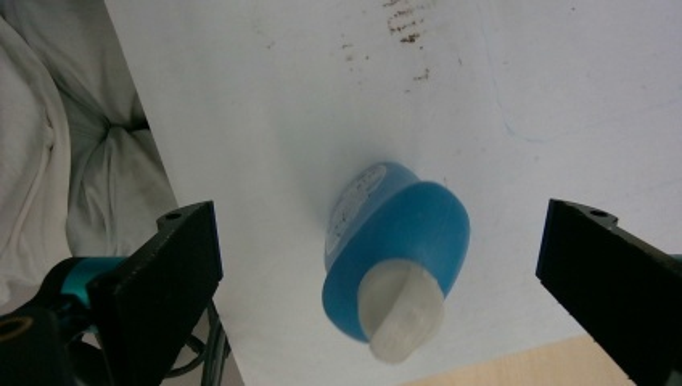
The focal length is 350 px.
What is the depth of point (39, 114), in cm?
36.7
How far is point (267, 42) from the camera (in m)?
0.296
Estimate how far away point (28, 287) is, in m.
0.407
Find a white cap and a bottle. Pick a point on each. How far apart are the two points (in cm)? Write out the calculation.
White cap: pixel (399, 293), depth ~ 13.6 cm
Bottle: pixel (396, 245), depth ~ 15.1 cm
Offset in the image plane ~ 1.6 cm
Depth offset = 15.1 - 13.6 = 1.5 cm
Distance = sqrt(offset in the image plane**2 + depth offset**2) = sqrt(1.6**2 + 1.5**2) = 2.2 cm
